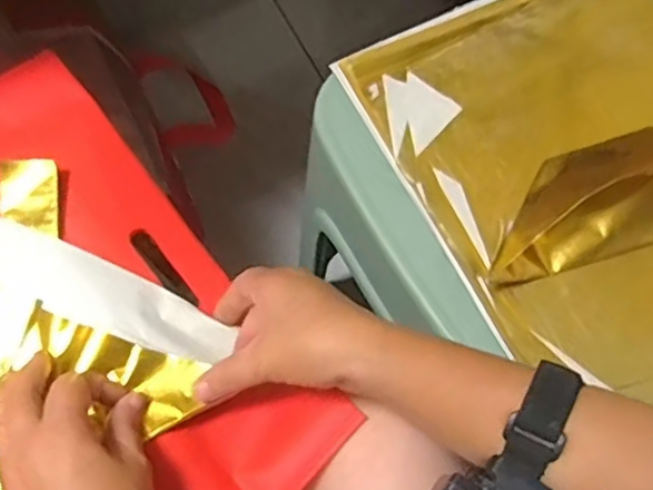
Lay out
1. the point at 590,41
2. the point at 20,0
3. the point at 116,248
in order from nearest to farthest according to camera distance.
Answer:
the point at 116,248
the point at 590,41
the point at 20,0

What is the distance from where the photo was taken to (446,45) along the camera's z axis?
51.6 cm

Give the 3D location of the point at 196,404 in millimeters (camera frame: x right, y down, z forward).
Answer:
(-78, 98, 412)

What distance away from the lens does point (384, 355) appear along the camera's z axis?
1.138 ft

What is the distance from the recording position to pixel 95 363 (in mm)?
406

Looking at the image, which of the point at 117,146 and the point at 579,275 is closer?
the point at 579,275

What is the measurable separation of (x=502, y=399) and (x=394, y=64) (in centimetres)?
27.6

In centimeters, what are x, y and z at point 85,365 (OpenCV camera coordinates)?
(-14.2, 7.3, 40.5)

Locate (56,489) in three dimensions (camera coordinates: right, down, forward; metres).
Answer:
(-0.132, 0.120, 0.331)

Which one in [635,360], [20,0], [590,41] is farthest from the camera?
[20,0]

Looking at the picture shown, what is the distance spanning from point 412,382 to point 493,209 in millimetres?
163

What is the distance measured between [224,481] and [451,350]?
164 millimetres

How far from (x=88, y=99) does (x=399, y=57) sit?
22.7 centimetres

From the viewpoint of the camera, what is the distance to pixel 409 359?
0.345m

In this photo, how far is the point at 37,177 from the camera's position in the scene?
0.465m

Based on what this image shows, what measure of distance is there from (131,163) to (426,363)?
27.1cm

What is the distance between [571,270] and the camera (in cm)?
42.9

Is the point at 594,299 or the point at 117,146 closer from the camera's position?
the point at 594,299

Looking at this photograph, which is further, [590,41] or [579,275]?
[590,41]

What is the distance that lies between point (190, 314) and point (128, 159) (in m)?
0.126

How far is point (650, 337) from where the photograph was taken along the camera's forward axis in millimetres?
406

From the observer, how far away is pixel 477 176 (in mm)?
469

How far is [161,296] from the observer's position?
452mm
